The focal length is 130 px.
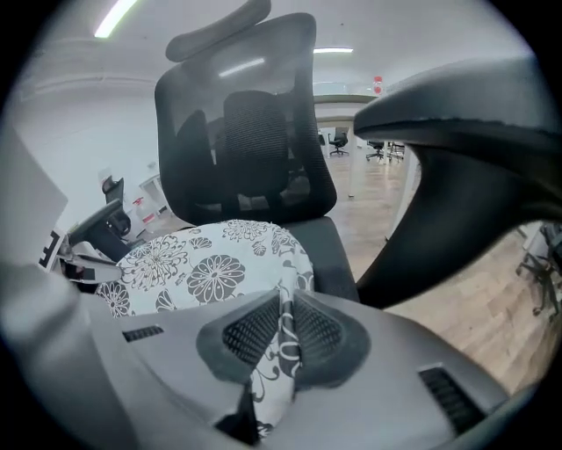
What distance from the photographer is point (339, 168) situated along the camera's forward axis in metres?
2.118

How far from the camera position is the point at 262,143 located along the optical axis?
0.229 m

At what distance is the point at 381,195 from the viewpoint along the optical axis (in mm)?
1131

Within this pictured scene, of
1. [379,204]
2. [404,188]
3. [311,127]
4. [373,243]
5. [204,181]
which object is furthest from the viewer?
[379,204]

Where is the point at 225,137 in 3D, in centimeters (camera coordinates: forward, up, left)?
(23.4, 18.1, 12.0)

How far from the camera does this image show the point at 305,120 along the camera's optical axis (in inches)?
7.90

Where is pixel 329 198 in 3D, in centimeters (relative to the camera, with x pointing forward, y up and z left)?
(26.8, 5.6, -9.8)

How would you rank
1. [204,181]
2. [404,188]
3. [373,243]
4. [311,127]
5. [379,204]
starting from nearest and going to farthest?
[311,127] → [204,181] → [404,188] → [373,243] → [379,204]

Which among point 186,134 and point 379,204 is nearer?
point 186,134

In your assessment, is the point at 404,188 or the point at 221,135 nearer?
the point at 221,135

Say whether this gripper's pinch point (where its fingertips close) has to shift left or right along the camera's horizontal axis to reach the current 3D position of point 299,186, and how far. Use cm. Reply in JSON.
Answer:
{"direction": "right", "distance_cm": 4.0}

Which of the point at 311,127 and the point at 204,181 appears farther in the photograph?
the point at 204,181

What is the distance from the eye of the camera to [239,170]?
25.8 centimetres

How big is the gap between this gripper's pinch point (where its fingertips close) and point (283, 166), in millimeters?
213

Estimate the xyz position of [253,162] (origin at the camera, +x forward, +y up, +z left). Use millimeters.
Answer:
(247, 124, 59)

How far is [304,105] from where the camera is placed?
0.623 ft

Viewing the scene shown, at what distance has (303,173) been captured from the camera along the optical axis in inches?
9.59

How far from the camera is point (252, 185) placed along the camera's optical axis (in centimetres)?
26.8

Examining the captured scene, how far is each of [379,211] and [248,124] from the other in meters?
1.113

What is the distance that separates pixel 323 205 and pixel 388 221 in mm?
880

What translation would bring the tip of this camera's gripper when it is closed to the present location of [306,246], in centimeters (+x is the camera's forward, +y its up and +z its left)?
(12.0, 1.5, -4.8)

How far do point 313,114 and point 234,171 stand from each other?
19.1cm

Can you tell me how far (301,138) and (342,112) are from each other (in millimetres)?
320

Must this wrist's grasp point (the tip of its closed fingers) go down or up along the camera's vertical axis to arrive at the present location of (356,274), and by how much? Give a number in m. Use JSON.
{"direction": "down", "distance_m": 0.195}

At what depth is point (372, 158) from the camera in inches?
97.88

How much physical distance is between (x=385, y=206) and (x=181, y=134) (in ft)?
4.435

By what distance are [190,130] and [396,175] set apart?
232.0cm
